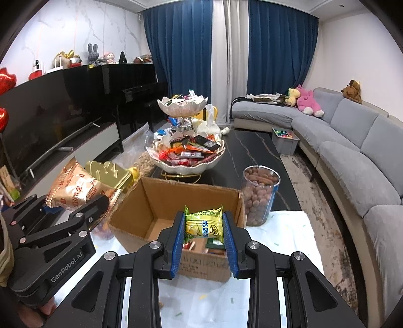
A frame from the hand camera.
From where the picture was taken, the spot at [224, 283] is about 278 millimeters away.
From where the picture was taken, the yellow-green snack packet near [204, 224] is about 114 millimeters away.
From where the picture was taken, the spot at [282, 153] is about 1575 millimeters away.
